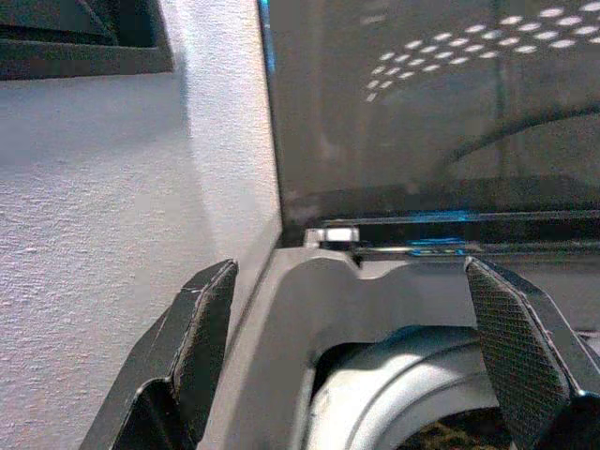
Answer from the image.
Query: Which is the far one, the surface at (359, 350) or the surface at (352, 22)?
a) the surface at (359, 350) b) the surface at (352, 22)
Result: a) the surface at (359, 350)
Query: Tell me the distance from the viewpoint to the surface at (235, 99).
a) 9.7 inches b) 37.0 inches c) 19.0 inches d) 5.0 inches
Result: c) 19.0 inches
Query: Report the depth value at the surface at (319, 366).
a) 6.3 inches b) 13.3 inches
Result: b) 13.3 inches
